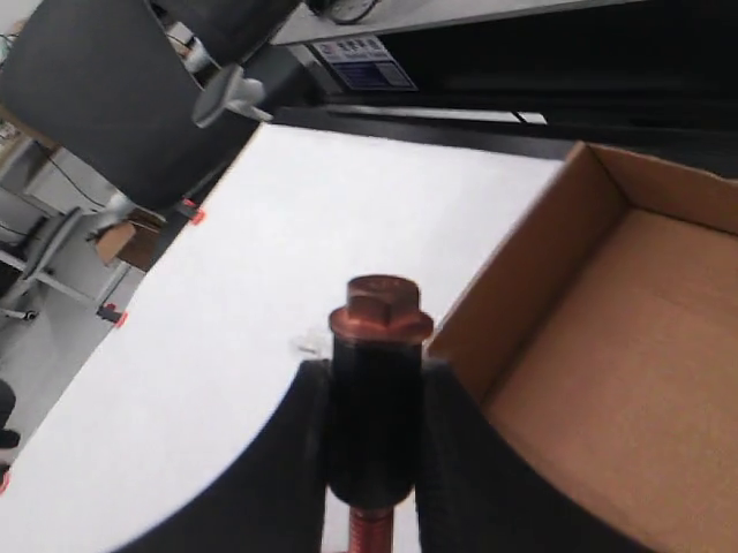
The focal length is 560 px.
> what is distance of the held sleeve @ (x=371, y=426) to the camera
I need it in cm. Roughly is fine.
Depth: 10 cm.
> I want the one farther from the camera, the spot at (x=122, y=265) or the spot at (x=53, y=499).
The farther one is the spot at (x=122, y=265).
> In this photo, does the spot at (x=575, y=287) lie less than 60 cm from the point the shot was taken from? (Y/N)
Y
> Is the spot at (x=476, y=318) more in the foreground than the spot at (x=469, y=119)? (Y/N)
Y
> i need the depth for the spot at (x=200, y=196)
I need it in cm. Roughly is fine.
The camera is 155 cm from the spot at (x=200, y=196).
> Guess how far the spot at (x=685, y=258) is from the lens. I need it in cm. Roughly is fine.
Around 25 cm.
